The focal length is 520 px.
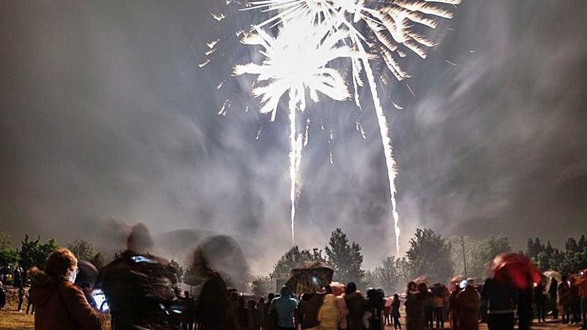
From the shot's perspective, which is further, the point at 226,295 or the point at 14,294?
the point at 14,294

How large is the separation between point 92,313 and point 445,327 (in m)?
14.0

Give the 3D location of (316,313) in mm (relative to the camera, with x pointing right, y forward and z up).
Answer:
(322, 7281, -2084)

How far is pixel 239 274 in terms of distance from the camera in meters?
11.0

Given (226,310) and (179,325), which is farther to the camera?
(179,325)

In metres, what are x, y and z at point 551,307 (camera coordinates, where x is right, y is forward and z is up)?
(7.44, 14.95, -4.11)

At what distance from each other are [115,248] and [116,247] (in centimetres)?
34

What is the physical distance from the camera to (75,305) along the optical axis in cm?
345

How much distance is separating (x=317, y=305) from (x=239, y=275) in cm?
406

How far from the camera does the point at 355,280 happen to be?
64.6m

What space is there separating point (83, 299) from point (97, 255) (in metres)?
9.02

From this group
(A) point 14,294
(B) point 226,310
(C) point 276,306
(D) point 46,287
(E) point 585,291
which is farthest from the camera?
(A) point 14,294

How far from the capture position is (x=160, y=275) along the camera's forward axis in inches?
187

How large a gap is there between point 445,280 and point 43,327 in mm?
58439

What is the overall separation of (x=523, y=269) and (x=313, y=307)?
2.83 meters

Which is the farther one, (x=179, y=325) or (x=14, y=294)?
(x=14, y=294)

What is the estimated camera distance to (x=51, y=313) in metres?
3.45

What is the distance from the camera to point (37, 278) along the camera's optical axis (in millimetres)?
3490

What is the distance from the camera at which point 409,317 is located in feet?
32.3

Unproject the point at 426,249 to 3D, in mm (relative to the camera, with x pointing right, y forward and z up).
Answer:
(14996, 58562, -9547)

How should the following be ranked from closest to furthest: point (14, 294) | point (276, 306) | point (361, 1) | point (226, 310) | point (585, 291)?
point (226, 310) → point (276, 306) → point (585, 291) → point (361, 1) → point (14, 294)

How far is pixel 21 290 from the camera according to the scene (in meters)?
20.0

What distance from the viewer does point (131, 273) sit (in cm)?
457
